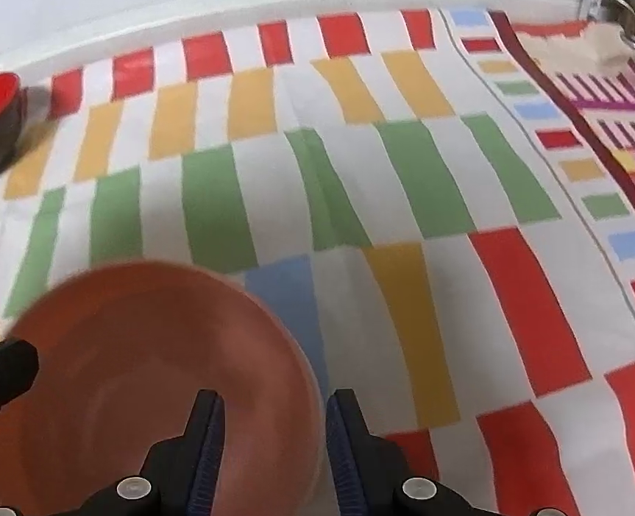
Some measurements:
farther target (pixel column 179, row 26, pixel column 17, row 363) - Pixel column 179, row 26
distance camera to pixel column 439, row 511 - 7.0 centimeters
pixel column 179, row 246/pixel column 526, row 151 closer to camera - Pixel column 179, row 246
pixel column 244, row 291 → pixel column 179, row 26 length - 32.7 centimeters
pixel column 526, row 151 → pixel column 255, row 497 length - 28.3 centimeters
